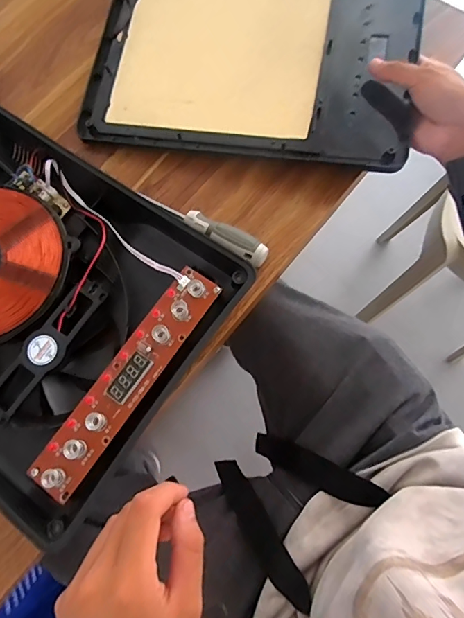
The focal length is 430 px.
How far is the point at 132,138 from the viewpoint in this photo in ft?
1.509

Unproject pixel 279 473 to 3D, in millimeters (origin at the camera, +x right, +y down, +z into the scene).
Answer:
(59, 206, 551)

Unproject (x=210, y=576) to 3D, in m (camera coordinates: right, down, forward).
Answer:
(-0.025, 0.303, 0.499)

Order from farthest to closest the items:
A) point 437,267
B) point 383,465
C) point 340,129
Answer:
point 437,267
point 383,465
point 340,129

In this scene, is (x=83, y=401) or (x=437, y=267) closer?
(x=83, y=401)

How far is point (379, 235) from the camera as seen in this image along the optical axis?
3.881 ft

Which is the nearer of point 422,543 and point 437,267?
point 422,543

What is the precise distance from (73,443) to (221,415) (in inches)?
29.60

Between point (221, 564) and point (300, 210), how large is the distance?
40.6 cm

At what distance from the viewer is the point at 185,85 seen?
459 mm

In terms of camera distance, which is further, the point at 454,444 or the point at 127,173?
the point at 454,444

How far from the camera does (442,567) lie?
326 millimetres

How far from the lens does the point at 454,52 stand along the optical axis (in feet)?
1.835

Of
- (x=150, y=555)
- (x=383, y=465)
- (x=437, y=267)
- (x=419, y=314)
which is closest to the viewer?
(x=150, y=555)

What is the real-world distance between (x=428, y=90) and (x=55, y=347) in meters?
0.408

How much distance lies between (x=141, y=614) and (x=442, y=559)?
0.766ft

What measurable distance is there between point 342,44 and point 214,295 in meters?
0.317

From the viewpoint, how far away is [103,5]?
1.698ft

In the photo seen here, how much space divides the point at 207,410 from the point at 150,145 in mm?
737

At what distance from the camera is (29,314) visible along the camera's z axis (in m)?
0.364

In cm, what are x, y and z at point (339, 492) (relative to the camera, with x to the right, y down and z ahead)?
(11.6, 19.9, 48.4)

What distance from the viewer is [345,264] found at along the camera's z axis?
1.226 metres

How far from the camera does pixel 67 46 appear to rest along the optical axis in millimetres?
505
